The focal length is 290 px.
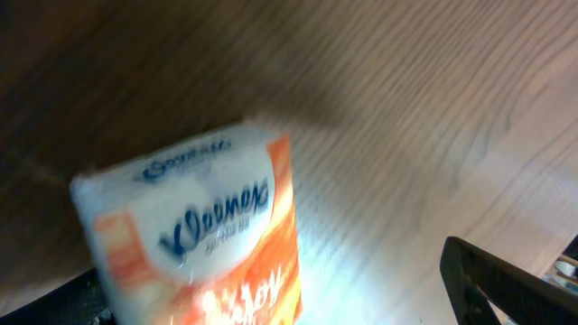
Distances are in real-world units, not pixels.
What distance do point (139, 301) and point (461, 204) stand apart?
195mm

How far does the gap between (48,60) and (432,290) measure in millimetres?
251

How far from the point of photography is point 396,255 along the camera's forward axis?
176mm

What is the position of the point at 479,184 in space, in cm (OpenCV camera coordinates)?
(13.0, 1.6, 19.5)

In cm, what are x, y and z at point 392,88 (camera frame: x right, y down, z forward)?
(4.7, -3.3, 13.0)

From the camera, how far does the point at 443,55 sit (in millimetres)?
139

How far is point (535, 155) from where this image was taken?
0.221 metres

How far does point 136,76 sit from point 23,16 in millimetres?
26

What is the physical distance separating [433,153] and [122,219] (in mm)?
153

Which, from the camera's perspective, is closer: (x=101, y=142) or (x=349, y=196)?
(x=101, y=142)

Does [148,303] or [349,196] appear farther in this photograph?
[349,196]

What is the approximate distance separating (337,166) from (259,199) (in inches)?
2.36

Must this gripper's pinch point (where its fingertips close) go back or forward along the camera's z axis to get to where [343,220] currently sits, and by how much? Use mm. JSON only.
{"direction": "forward", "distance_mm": 49}

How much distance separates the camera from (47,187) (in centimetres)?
8.1

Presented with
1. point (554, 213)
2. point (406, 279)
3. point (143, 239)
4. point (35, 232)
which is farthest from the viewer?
point (554, 213)

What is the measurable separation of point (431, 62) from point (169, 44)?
0.115m

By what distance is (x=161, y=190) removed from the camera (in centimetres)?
6.5

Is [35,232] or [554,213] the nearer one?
[35,232]

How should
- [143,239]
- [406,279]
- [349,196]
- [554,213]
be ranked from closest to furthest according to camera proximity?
[143,239], [349,196], [406,279], [554,213]

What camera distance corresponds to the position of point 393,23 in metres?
0.119

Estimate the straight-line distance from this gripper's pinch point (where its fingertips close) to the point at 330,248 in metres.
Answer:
0.056

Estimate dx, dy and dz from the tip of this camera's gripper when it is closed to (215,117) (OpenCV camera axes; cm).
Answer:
(-2.3, -4.9, 0.2)

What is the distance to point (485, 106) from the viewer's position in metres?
0.169

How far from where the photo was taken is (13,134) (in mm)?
74

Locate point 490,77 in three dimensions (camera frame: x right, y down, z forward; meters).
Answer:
(0.114, -0.047, 0.162)

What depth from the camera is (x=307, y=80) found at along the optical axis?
0.357 ft

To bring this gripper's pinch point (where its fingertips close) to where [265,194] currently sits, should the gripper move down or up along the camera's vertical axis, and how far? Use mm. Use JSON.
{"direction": "up", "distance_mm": 26}
